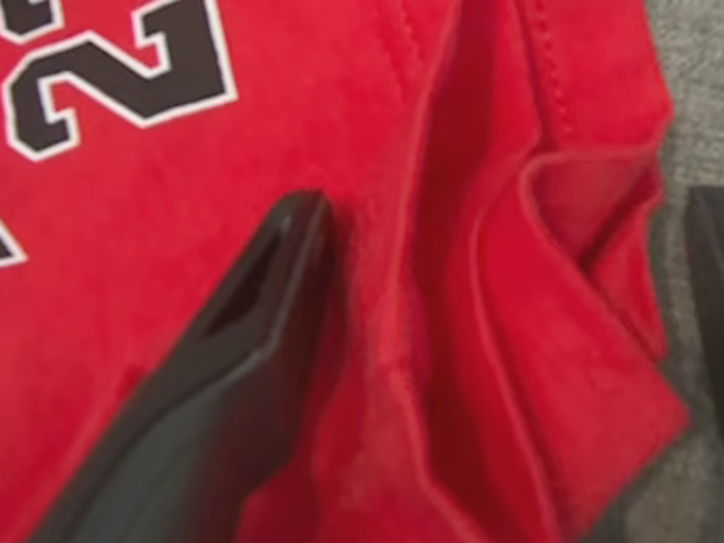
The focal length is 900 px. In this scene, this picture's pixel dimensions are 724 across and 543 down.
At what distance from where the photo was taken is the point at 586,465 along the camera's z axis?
90 millimetres

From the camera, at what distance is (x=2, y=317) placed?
0.115m

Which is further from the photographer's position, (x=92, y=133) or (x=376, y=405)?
(x=92, y=133)

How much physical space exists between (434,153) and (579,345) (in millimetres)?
26

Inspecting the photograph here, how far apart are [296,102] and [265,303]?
3.0 cm

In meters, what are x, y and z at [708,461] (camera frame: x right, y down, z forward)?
(0.034, 0.019, 0.088)

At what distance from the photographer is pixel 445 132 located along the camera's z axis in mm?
100

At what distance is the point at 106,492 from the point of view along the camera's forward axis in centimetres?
7.4

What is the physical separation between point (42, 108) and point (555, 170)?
0.217 feet

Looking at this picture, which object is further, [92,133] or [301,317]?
[92,133]

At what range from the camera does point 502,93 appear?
0.100 metres

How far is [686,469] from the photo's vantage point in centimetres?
9.0

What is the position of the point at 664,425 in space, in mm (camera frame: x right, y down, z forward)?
(30, 15, 89)

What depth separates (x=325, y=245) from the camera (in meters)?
0.100

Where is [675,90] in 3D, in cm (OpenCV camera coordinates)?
(3.4, -1.9, 9.2)

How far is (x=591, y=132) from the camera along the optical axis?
0.097 meters

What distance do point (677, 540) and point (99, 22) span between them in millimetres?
92

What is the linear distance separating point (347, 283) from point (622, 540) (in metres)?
0.039

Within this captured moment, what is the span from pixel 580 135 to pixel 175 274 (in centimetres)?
5.0

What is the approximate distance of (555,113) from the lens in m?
0.098
